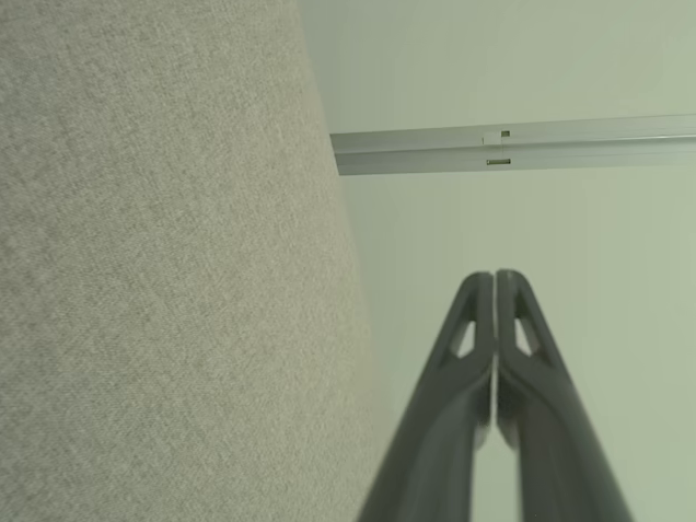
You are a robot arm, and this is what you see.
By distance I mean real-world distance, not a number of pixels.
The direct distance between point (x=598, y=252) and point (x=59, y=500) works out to 71.9 centimetres.
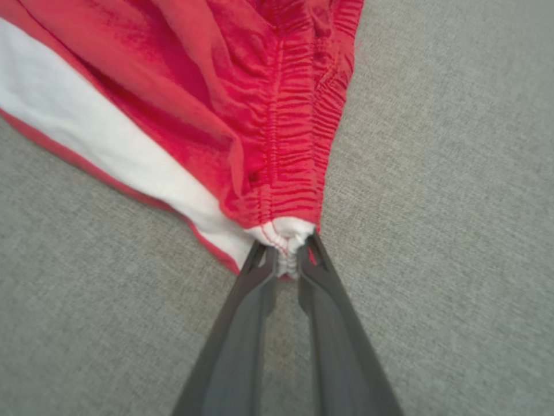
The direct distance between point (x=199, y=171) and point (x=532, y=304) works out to 13.9 centimetres.
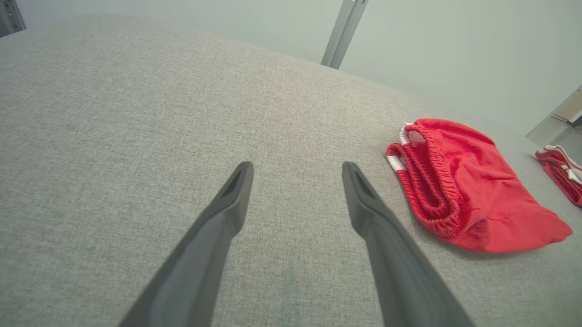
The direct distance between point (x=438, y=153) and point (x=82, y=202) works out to 29.5 centimetres.
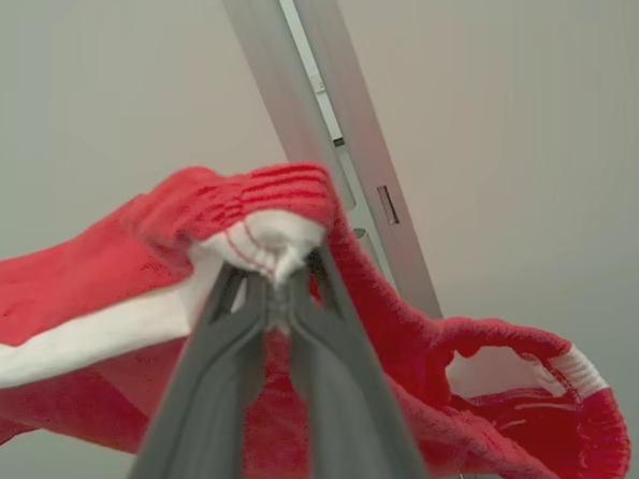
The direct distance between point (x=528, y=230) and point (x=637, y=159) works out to 8.4 centimetres.
